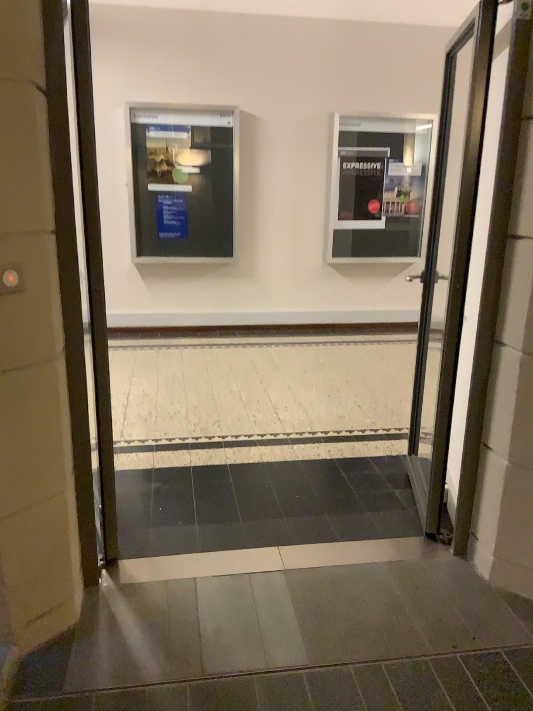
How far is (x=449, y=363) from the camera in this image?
2.39 m

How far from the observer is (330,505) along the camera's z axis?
9.25 feet

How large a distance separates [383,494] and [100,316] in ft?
5.48

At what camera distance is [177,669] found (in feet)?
5.98

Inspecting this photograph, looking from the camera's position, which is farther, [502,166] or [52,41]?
[502,166]

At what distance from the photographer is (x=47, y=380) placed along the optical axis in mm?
1801

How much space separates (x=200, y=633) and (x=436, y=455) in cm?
119

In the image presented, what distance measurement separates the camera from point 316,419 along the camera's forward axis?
386 cm

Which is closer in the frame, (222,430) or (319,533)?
(319,533)

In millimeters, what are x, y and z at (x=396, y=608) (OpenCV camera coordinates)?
(471, 931, 2111)

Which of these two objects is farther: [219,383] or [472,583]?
[219,383]

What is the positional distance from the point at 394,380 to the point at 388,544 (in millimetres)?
2274

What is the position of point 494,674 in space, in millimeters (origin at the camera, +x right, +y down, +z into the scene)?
(719, 1027, 1854)

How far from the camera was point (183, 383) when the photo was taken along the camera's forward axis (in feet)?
14.8

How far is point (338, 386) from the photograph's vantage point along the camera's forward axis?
14.7ft

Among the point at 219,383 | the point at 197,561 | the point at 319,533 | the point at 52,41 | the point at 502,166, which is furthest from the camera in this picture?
the point at 219,383

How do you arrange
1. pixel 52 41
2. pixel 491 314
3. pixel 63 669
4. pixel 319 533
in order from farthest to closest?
pixel 319 533, pixel 491 314, pixel 63 669, pixel 52 41

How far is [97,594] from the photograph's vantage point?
215 cm

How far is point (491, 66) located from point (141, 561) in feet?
7.29

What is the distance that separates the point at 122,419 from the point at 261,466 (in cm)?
109

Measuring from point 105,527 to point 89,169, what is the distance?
52.1 inches

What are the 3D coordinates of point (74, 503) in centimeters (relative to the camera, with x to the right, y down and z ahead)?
(-66, 54, 205)

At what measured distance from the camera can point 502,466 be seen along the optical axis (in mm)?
2193
